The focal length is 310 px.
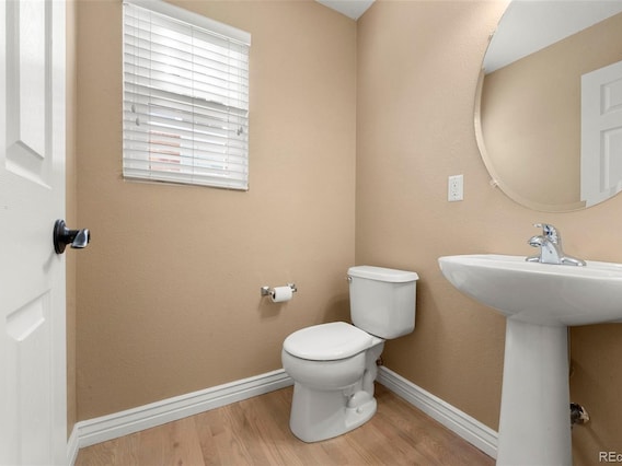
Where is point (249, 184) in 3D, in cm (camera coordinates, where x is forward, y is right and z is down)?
(169, -34, -27)

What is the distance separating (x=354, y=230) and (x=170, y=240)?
3.67 ft

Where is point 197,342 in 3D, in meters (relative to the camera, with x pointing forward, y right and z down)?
(1.58, -0.58, 0.56)

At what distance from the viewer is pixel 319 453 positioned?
1.28 meters

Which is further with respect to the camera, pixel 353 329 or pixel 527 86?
pixel 353 329

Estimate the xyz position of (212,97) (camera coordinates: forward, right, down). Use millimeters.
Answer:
(1597, -505, -700)

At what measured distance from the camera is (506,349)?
38.3 inches

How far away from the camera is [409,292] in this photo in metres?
1.53

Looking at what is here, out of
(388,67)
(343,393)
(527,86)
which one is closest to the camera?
(527,86)

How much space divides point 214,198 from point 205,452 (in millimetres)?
1143

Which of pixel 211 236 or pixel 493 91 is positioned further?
pixel 211 236

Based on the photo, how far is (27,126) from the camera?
0.49 metres

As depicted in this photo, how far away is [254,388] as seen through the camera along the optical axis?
5.60 ft

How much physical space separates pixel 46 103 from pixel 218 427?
1446mm

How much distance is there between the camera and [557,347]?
888 millimetres

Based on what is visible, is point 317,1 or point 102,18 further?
point 317,1

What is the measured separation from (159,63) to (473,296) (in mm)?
1671

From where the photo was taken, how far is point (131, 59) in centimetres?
142

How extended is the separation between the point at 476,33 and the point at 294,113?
99cm

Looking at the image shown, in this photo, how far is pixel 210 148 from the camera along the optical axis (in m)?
1.60

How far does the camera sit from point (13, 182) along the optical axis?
1.40 ft

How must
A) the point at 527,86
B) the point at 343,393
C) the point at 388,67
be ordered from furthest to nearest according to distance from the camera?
1. the point at 388,67
2. the point at 343,393
3. the point at 527,86

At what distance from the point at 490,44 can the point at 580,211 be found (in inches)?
30.8
